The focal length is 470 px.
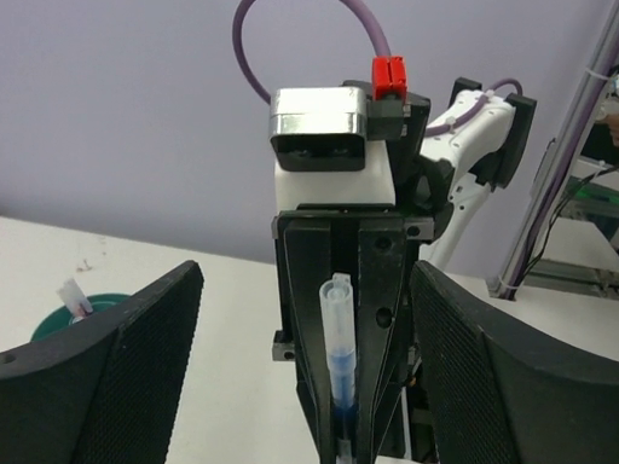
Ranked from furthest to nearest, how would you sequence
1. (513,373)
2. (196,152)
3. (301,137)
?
(196,152) → (301,137) → (513,373)

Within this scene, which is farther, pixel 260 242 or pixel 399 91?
pixel 260 242

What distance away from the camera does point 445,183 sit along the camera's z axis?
368mm

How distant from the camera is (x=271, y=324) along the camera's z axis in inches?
29.44

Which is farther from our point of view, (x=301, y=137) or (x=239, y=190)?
(x=239, y=190)

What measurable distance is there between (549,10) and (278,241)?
24.86 inches

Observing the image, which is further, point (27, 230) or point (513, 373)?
point (27, 230)

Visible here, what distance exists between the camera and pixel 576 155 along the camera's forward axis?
2.338ft

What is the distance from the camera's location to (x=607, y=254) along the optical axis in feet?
3.472

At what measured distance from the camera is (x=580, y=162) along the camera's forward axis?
0.745 m

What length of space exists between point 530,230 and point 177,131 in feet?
2.064

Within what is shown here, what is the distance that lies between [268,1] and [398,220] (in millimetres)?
580

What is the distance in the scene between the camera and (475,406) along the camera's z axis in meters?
0.092

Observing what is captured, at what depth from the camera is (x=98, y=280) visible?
2.548 ft

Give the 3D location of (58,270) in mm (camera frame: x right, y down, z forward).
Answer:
(-412, 62, 787)

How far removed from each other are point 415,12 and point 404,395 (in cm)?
54.7

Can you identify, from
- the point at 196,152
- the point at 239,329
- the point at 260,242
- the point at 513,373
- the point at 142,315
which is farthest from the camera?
the point at 260,242

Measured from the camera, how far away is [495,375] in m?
0.083

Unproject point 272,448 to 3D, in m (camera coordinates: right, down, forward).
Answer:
(-0.044, 0.261, 0.576)

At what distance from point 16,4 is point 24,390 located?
866 millimetres

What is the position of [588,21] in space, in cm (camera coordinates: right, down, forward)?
(39.9, -30.2, 64.3)

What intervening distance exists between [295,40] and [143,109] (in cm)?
28.7

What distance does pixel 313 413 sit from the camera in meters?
0.242
